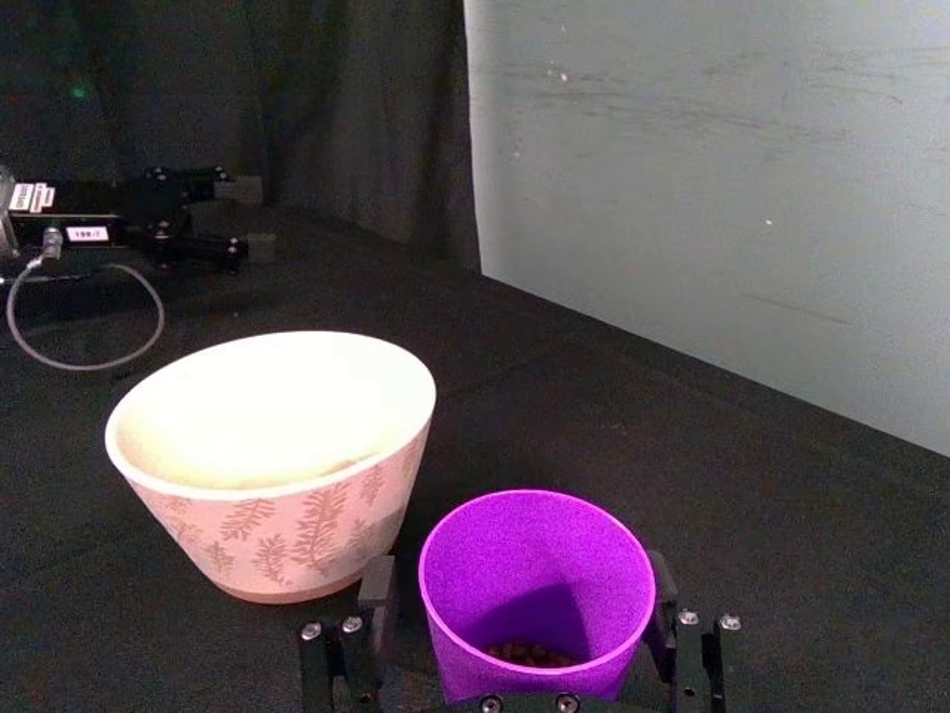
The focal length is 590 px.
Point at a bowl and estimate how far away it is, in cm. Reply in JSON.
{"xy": [297, 520], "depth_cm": 20.4}
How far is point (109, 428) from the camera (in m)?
0.225
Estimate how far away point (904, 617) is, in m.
0.243
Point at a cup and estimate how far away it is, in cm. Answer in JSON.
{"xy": [535, 572], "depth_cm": 17.0}
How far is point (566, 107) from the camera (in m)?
0.818
